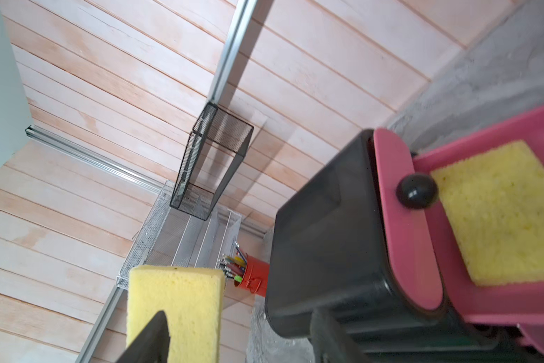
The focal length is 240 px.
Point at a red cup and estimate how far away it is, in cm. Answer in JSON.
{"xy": [255, 279], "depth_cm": 67.9}
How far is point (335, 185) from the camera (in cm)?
28.3
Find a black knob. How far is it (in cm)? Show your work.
Location: (416, 188)
Edge pixels: (417, 173), (417, 208)
Apparent span = 208 - 173 = 35 px
Real span ≈ 2.9 cm
Distance = focal length * real span / apparent span = 240 * 2.9 / 35 = 19.9 cm
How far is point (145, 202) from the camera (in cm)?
88.5
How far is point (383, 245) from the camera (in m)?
0.188
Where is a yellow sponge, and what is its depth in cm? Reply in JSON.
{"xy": [184, 292], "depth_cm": 17.0}
